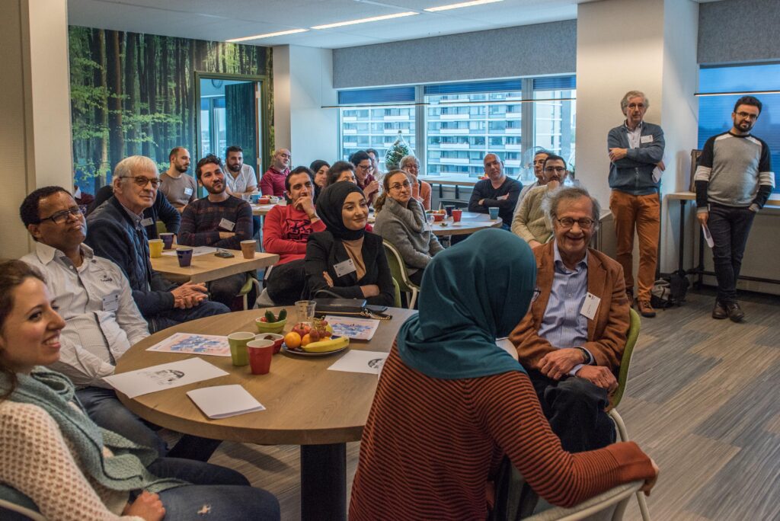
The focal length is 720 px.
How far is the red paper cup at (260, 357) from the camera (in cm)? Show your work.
Opposite edges: (260, 339), (260, 375)
True size ≈ 10.9 cm
Size in pixels = 375 − 339 = 36 px
Distance from the camera = focal length × true size ÷ size in pixels = 720 × 10.9 ÷ 36 = 218.0 cm
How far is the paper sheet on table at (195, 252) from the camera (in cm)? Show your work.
Opposite edges: (162, 251), (215, 251)
True size ≈ 33.7 cm
Size in pixels = 215 − 162 = 53 px
Distance from the camera = focal length × true size ÷ size in pixels = 720 × 33.7 ÷ 53 = 457.8 cm
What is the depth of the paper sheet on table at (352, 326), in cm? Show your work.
Opposite edges: (324, 318), (379, 322)
True size ≈ 20.5 cm
Size in pixels = √((379 − 324)² + (322 − 318)²) = 55 px
Distance from the camera = focal length × true size ÷ size in pixels = 720 × 20.5 ÷ 55 = 268.4 cm
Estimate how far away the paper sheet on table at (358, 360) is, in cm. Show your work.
Opposite edges: (329, 366), (381, 370)
True size ≈ 16.4 cm
Size in pixels = √((381 − 329)² + (370 − 366)²) = 52 px
Distance from the camera = focal length × true size ÷ size in pixels = 720 × 16.4 ÷ 52 = 227.1 cm
